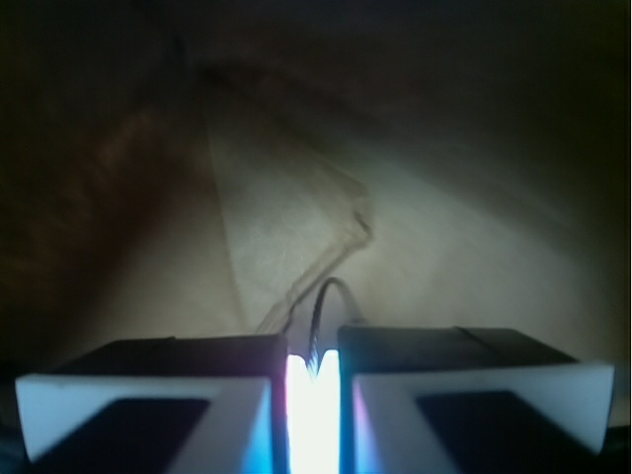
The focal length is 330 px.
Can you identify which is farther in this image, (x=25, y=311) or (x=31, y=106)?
(x=25, y=311)

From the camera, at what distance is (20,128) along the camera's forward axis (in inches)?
3.74

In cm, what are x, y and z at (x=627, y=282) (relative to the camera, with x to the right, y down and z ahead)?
(12.0, 1.5, 10.7)

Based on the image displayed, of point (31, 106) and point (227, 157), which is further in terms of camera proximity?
point (227, 157)

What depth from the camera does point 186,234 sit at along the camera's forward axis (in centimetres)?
12.9

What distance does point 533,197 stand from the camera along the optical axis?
0.352 feet

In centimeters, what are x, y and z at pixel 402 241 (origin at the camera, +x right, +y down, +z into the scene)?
(3.8, 0.0, 12.0)

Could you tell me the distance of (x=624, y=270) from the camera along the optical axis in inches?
4.16

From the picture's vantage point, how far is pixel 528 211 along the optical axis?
0.361 feet

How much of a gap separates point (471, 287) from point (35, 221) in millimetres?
168

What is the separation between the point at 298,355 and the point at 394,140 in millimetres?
87

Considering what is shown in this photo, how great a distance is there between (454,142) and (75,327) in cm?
16.5

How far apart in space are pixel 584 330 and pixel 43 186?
0.680 feet

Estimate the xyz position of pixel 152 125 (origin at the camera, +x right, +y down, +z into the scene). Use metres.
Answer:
(-0.060, -0.047, 0.129)

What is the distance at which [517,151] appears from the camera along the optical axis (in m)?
0.102

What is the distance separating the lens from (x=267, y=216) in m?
0.126

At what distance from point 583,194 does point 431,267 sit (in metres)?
0.055

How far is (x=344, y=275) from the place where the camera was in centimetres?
12.2

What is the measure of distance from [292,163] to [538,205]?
8.9 cm

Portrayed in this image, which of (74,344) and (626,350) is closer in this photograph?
(626,350)

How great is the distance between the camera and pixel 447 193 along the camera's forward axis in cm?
11.7
